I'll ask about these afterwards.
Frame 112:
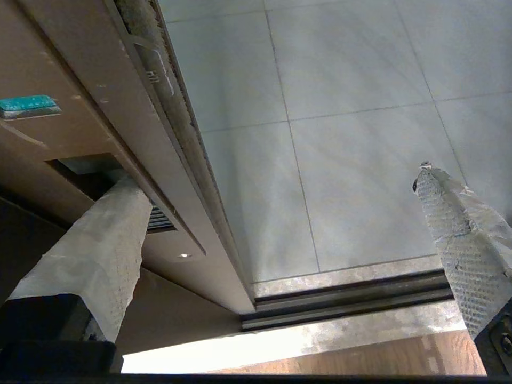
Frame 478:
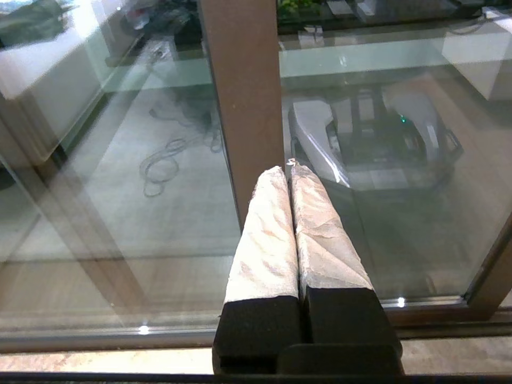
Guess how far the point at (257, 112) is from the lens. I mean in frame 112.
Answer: 4.9 feet
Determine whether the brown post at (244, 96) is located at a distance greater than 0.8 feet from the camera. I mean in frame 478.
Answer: yes
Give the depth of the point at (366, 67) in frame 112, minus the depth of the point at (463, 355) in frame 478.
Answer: 1.9 feet
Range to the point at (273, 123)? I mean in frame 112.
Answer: 4.8 feet
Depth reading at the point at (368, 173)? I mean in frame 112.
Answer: 4.5 feet
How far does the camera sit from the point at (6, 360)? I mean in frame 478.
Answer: 3.7 feet
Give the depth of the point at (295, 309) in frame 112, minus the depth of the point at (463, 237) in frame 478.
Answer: 1.4 feet
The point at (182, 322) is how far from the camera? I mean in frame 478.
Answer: 3.5 feet
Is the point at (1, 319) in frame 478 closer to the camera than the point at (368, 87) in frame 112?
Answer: yes
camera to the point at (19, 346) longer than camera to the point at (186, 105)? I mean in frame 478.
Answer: yes
